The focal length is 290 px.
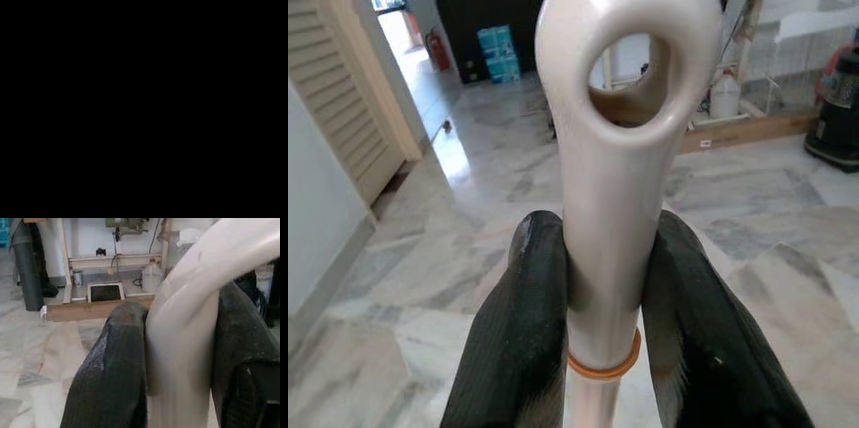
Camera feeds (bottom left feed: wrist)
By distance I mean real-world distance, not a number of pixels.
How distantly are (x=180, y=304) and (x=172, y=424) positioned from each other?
0.045 metres

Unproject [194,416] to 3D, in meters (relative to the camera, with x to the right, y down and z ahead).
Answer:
(0.017, 0.028, 0.092)

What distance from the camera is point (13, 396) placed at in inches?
47.71

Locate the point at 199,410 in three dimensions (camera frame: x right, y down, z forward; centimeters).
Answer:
(1.8, 2.7, 9.2)

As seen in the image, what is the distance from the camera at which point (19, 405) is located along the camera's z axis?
1.170 m

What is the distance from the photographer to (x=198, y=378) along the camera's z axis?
82mm

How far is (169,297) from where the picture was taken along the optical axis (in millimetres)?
67

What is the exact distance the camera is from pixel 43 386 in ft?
4.154

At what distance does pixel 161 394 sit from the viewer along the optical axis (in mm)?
87

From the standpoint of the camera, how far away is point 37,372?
52.77 inches

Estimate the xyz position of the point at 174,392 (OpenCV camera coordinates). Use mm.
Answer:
(10, 19, 84)

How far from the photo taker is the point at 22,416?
1.124m

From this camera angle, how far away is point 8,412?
1.137 m
